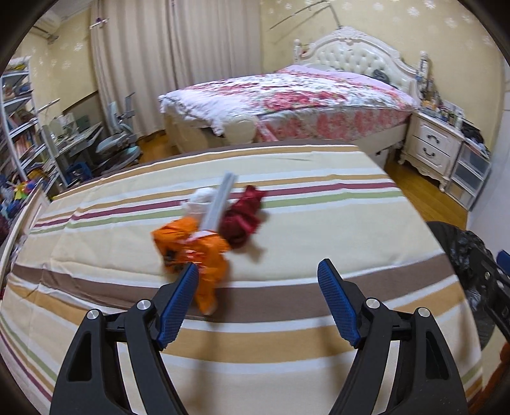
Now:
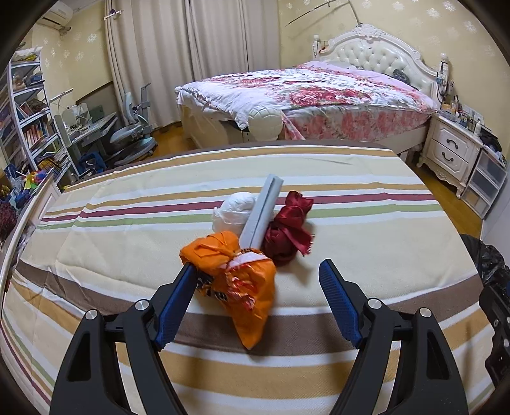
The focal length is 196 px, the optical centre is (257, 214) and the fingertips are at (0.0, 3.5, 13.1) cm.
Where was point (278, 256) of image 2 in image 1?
[233, 239]
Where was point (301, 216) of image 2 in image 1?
[253, 205]
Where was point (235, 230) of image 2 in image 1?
[197, 218]
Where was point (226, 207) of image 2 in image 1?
[191, 200]
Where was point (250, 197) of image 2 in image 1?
[212, 191]
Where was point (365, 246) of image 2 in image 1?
[316, 229]
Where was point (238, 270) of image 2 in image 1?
[192, 243]
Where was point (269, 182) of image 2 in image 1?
[225, 177]
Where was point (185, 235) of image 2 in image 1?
[159, 225]
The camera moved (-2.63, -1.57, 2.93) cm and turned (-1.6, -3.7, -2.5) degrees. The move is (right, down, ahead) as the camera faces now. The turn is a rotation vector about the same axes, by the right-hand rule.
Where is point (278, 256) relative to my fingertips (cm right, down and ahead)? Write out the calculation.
In image 1: (233, 239)
Lens distortion: small
With the camera's turn undone = (233, 239) rotated by (1.6, 3.7, 2.5) degrees = (245, 233)
Disparity in x = 245 - 278 = -33 px
Pixels from centre = 245 - 257 = -12 px
Depth = (focal length * move right - pixels from centre * move ahead) / disparity = (196 * (-2.63) - (-12) * 2.93) / (-33) = (-515.48 - (-35.16)) / (-33) = -480.32 / (-33) = 14.6 cm
Right of the camera = (x - centre x) * depth / focal length = (278 - 257) * 14.6 / 196 = 1.6 cm
Down from the camera = (y - centre y) * depth / focal length = (256 - 214) * 14.6 / 196 = 3.1 cm
From the fingertips = (right, down, depth) - fingertips = (1.6, 3.1, 14.6) - (0.0, 3.5, 13.1) = (1.6, -0.4, 1.5) cm
If I closed now, would that point be between the fingertips? maybe
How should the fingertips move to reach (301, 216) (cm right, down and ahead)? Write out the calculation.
In image 1: (253, 205)
Lens distortion: small
With the camera's turn undone = (253, 205) rotated by (1.6, 3.7, 2.5) degrees = (266, 200)
Disparity in x = 266 - 301 = -35 px
Pixels from centre = 266 - 257 = 9 px
Depth = (focal length * move right - pixels from centre * move ahead) / disparity = (196 * (-2.63) - 9 * 2.93) / (-35) = (-515.48 - 26.37) / (-35) = -541.85 / (-35) = 15.5 cm
Right of the camera = (x - centre x) * depth / focal length = (301 - 257) * 15.5 / 196 = 3.5 cm
Down from the camera = (y - centre y) * depth / focal length = (216 - 214) * 15.5 / 196 = 0.2 cm
From the fingertips = (right, down, depth) - fingertips = (3.5, 0.2, 15.5) - (0.0, 3.5, 13.1) = (3.5, -3.3, 2.4) cm
If I closed now, would that point be between the fingertips? no
